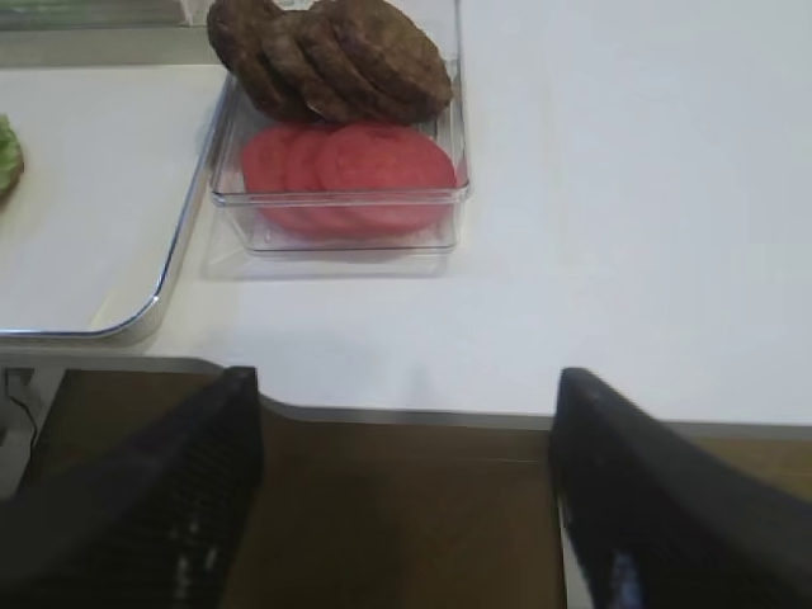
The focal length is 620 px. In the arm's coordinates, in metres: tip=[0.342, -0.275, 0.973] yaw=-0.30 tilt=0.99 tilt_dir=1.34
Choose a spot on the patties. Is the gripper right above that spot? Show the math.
Patties: pixel (333, 53)
Spot straight below the gripper: (446, 568)
Offset right in the image ≈ -0.051 m
Offset up in the image ≈ 0.256 m
Image right, in the arm's axes = (cos(yaw), sin(yaw)) = (cos(-0.30), sin(-0.30)) = (0.955, -0.296)
Image up, in the arm's axes = (-sin(yaw), cos(yaw)) = (0.296, 0.955)
Move = offset right × image right + offset up × image up = -0.051 × (0.955, -0.296) + 0.256 × (0.296, 0.955) = (0.027, 0.260) m
New position = tip + move = (0.342, -0.275) + (0.027, 0.260) = (0.369, -0.015) m
Length of the move = √(0.027² + 0.260²) = 0.261 m
Lined up (within 0.02 m)? 0.261 ≥ 0.02, so no
